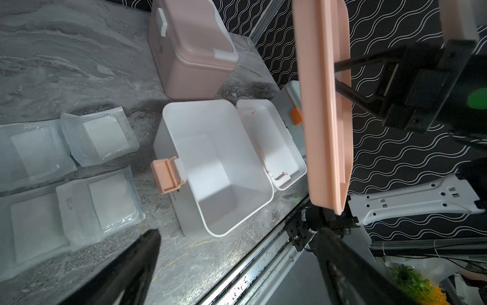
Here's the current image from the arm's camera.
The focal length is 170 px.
> Forward gap along the approach axis between gripper tips and the lid at (x=200, y=37)?
a: 3.6 centimetres
b: 36.1 centimetres
c: 16.8 centimetres
d: 7.8 centimetres
b
> Need to know: does aligning with the lid at (x=200, y=37) require a leftward move of the jaws?
a: No
b: Yes
b
> In the gripper's own coordinates, how far up or down is the lid at (x=200, y=37) from its approach axis?
a: down 11.5 centimetres
b: up 11.5 centimetres
b
